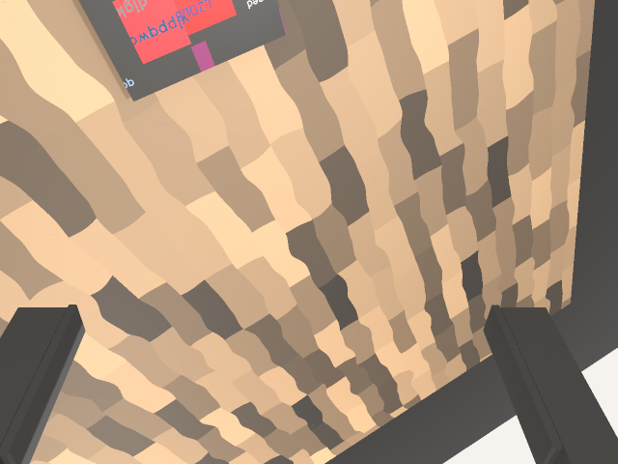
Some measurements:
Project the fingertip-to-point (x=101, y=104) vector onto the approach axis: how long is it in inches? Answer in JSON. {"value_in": 12.3}
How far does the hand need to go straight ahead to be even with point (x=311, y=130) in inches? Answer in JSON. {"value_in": 15.3}
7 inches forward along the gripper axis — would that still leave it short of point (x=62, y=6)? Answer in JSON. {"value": true}
